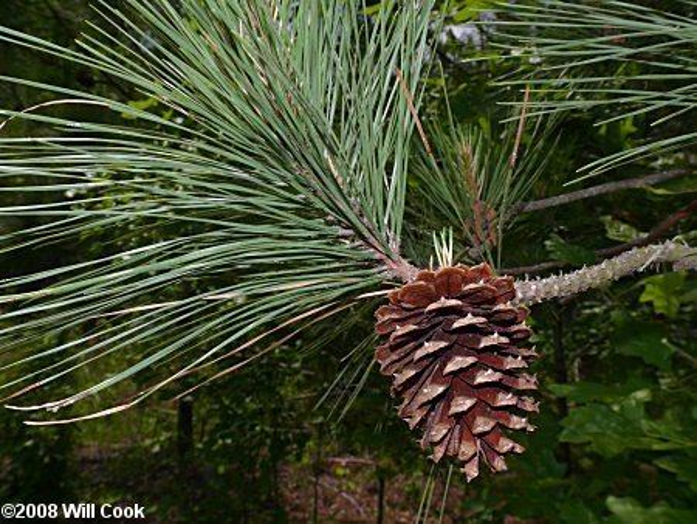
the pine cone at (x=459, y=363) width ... 7.3 centimetres
